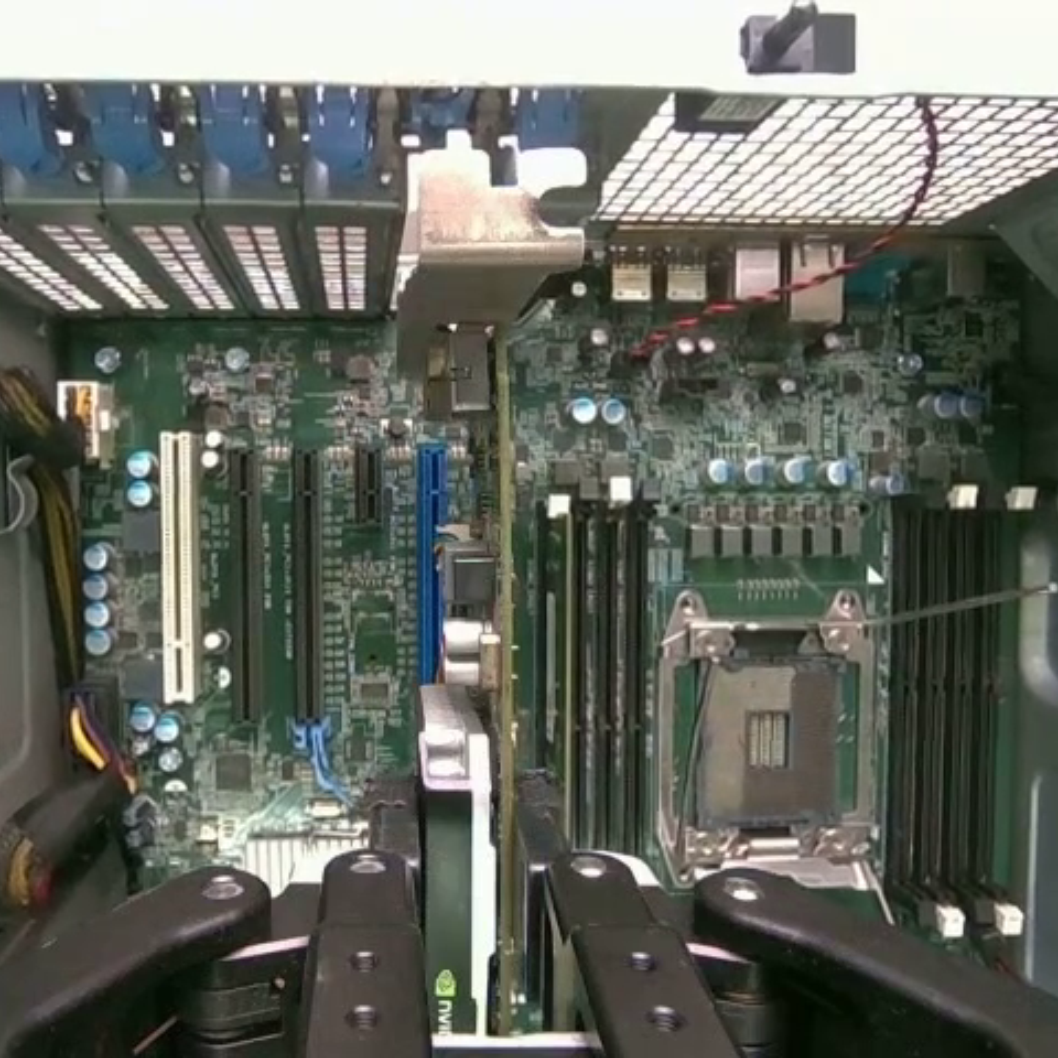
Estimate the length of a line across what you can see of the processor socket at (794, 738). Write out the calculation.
Real span: about 7.8 cm
Opposite edges: (657, 738), (873, 738)
Apparent span = 873 - 657 = 216 px
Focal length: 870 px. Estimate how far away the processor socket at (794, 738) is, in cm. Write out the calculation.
Distance from the camera = focal length * real span / apparent span = 870 * 7.8 / 216 = 31.4 cm
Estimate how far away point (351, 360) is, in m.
0.285
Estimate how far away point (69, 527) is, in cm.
27.0
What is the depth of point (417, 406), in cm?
28.8
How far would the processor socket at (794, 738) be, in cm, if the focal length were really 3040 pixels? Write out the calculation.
Distance from the camera = focal length * real span / apparent span = 3040 * 7.8 / 216 = 109.8 cm
